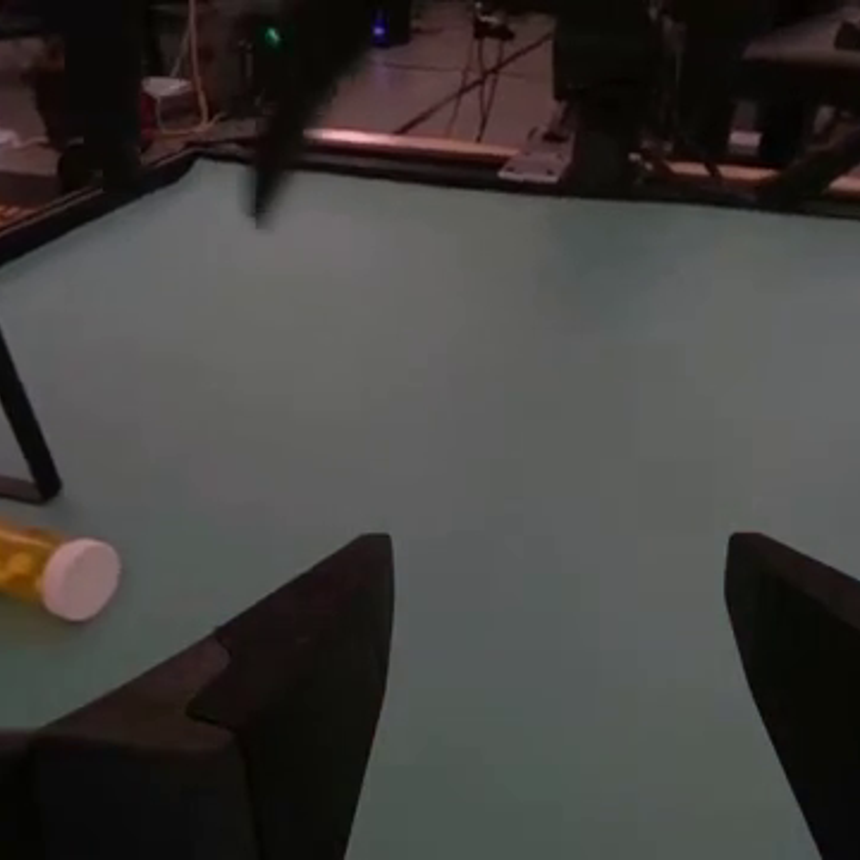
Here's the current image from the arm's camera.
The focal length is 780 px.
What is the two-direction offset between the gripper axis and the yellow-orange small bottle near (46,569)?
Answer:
left by 15.5 cm / down by 7.0 cm
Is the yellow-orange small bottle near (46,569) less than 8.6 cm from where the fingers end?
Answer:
no
